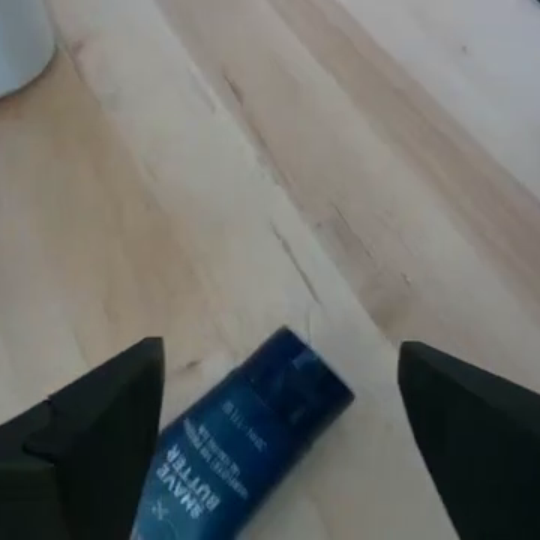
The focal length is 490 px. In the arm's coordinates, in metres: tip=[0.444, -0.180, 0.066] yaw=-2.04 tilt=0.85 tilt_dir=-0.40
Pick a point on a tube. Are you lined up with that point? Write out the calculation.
Tube: pixel (242, 437)
Where the gripper would land if lowered straight down: (283, 382)
Gap right in the image ≈ -0.012 m
Gap up in the image ≈ -0.013 m
Image right, in the arm's axes = (cos(yaw), sin(yaw)) = (cos(-2.04), sin(-2.04)) = (-0.452, -0.892)
Image up, in the arm's axes = (-sin(yaw), cos(yaw)) = (0.892, -0.452)
Move = gap right × image right + gap up × image up = -0.012 × (-0.452, -0.892) + (-0.013) × (0.892, -0.452) = (-0.006, 0.017) m
Goal = tip + move = (0.444, -0.180) + (-0.006, 0.017) = (0.438, -0.163) m
Distance to move = √((-0.006)² + 0.017²) = 0.018 m
Lined up (within 0.02 m)? 0.018 < 0.02, so yes
